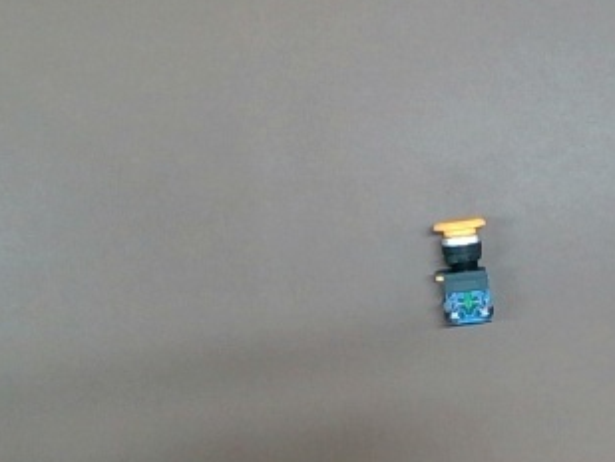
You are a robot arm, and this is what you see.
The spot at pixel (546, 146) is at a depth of 570 millimetres.
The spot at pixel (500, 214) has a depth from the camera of 576 millimetres.
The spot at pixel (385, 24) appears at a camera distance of 591 millimetres.
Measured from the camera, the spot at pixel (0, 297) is 643 millimetres away.
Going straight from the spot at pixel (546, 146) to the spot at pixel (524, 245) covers 77 millimetres.
